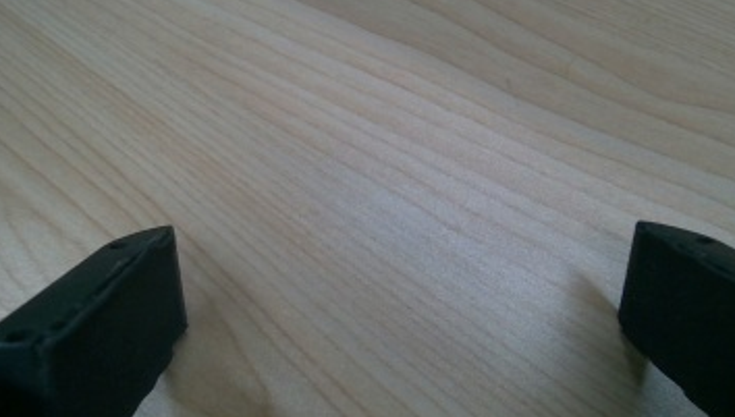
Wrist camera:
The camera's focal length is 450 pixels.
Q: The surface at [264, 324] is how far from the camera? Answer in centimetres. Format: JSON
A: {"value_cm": 9.5}
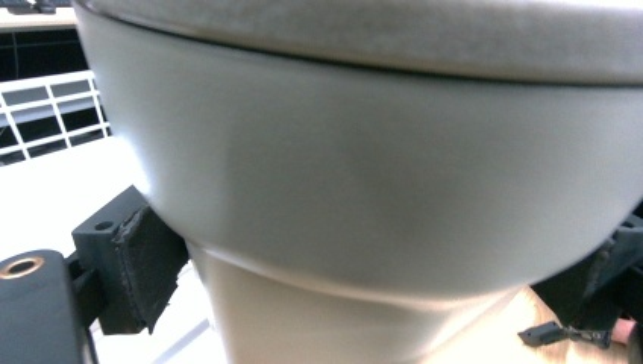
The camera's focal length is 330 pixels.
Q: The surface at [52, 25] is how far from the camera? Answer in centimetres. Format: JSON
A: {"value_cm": 121.2}
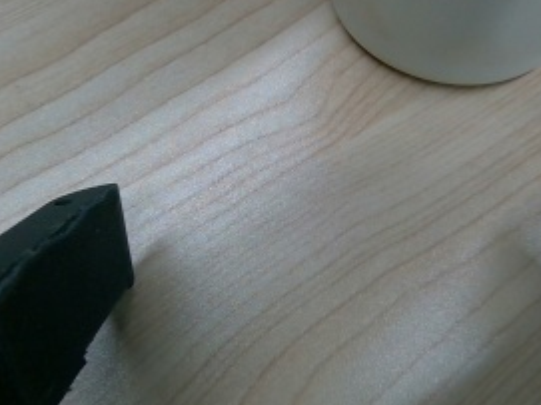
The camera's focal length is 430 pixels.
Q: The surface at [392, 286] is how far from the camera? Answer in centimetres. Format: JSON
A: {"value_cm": 9.6}
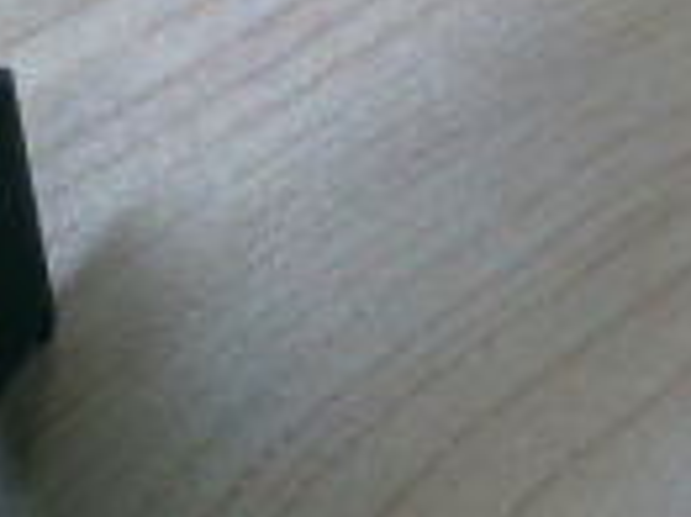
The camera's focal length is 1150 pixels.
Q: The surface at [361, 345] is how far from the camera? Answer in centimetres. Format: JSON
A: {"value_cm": 10.0}
